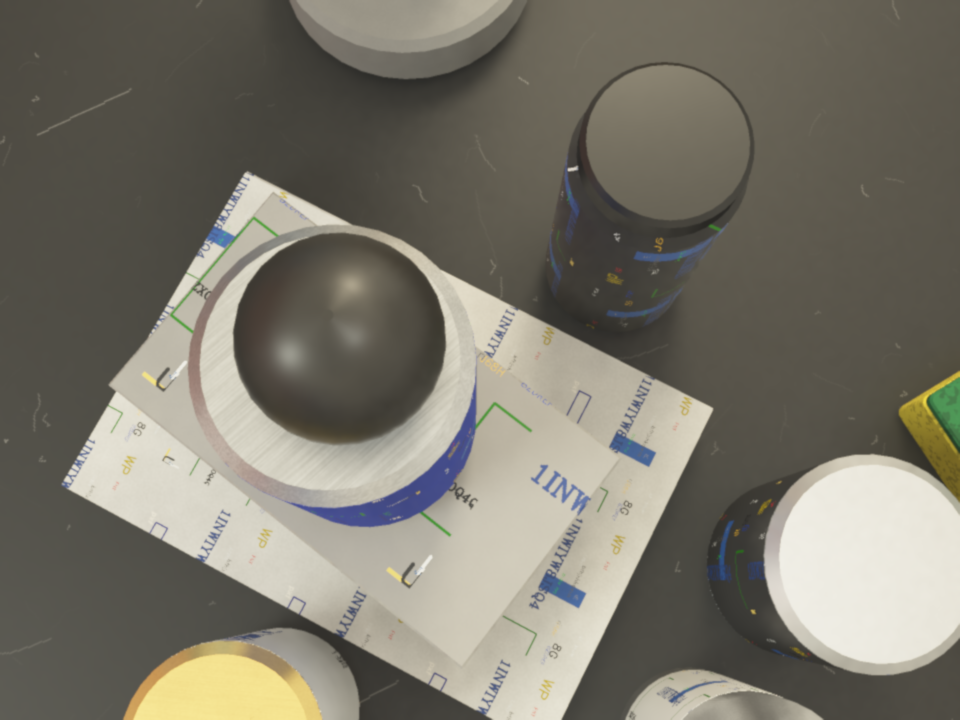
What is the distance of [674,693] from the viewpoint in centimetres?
43.0

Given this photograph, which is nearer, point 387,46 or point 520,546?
point 520,546

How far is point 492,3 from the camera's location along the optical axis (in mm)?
514

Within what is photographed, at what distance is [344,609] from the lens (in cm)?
46.8

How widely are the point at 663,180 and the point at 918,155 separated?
220 millimetres

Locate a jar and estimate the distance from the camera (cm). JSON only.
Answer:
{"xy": [646, 193], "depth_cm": 37.4}

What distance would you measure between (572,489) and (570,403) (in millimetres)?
87

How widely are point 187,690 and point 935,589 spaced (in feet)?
0.82

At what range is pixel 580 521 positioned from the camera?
47.4cm

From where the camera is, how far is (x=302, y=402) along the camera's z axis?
254mm

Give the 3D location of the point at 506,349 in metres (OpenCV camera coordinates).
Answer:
(0.011, -0.004, 0.488)

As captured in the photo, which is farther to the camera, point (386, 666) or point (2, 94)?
point (2, 94)

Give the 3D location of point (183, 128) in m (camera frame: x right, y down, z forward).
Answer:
(-0.136, -0.106, 0.540)

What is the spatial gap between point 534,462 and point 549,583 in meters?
0.09

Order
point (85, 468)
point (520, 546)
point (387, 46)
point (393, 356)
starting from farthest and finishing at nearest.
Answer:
point (387, 46) → point (85, 468) → point (520, 546) → point (393, 356)

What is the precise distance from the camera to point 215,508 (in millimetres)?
475

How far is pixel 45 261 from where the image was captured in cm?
52.7

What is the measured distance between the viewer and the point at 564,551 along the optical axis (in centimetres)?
47.2
